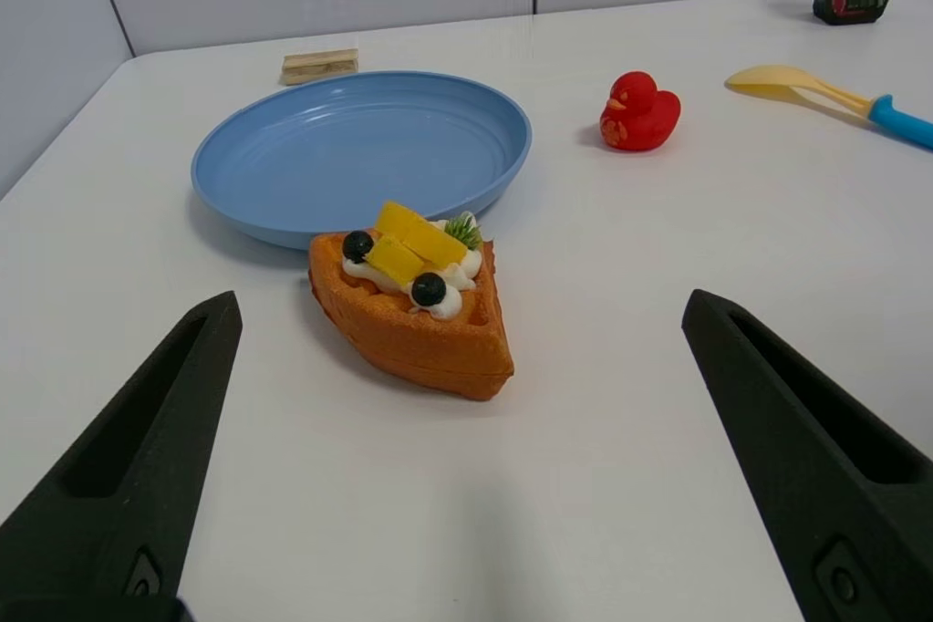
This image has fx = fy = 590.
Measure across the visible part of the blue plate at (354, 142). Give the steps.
True size: about 19.7 cm
Opposite edges: (196, 189), (527, 119)
Apparent size = sqrt((527 - 196)^2 + (189 - 119)^2) = 338 px
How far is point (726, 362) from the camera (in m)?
0.102
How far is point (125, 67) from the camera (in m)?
0.568
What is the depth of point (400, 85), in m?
0.417
